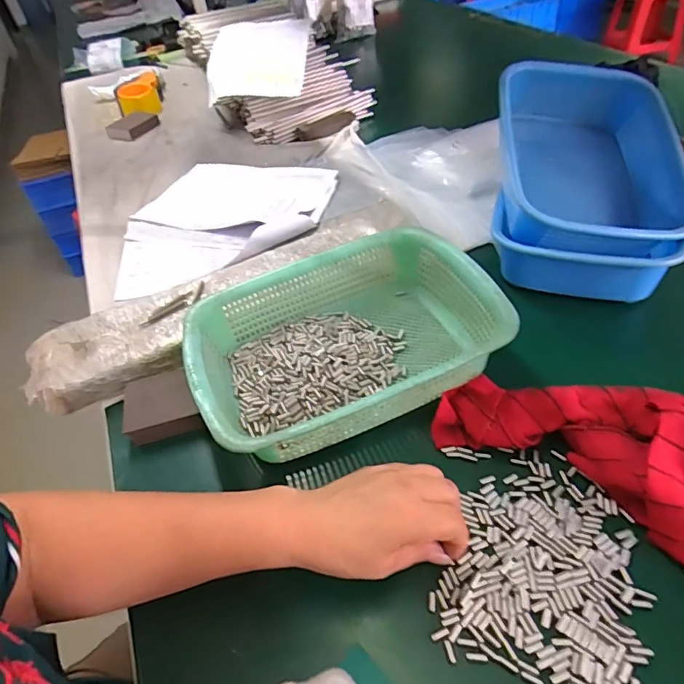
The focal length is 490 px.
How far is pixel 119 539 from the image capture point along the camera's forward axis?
34.2 centimetres

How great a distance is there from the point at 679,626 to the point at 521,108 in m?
0.620

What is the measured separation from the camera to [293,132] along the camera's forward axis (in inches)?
38.46

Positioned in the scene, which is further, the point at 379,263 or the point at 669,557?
the point at 379,263

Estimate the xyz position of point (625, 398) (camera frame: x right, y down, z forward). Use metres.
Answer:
(0.246, 0.049, 0.424)

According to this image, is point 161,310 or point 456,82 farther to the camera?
point 456,82

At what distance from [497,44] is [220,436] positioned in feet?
4.675

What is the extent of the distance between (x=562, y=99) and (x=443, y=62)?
1.025 m

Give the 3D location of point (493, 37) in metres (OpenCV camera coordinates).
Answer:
(0.427, -0.856, 1.372)

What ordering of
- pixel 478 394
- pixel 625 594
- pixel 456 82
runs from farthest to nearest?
pixel 456 82 → pixel 478 394 → pixel 625 594

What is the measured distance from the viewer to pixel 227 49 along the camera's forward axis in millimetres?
1111

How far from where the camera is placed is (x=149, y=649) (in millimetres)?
347

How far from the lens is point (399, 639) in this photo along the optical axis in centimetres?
34.6

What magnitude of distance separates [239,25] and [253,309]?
889 millimetres

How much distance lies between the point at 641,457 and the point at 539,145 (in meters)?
0.494

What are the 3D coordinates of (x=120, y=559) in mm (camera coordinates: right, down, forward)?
(-154, 151, 340)

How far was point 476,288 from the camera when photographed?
1.603 feet

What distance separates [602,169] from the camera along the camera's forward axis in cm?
70.9

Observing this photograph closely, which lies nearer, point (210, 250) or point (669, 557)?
point (669, 557)

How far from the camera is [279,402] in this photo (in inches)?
18.78

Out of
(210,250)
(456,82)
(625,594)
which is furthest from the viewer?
(456,82)

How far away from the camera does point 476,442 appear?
445mm

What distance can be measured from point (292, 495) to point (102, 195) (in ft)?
2.404
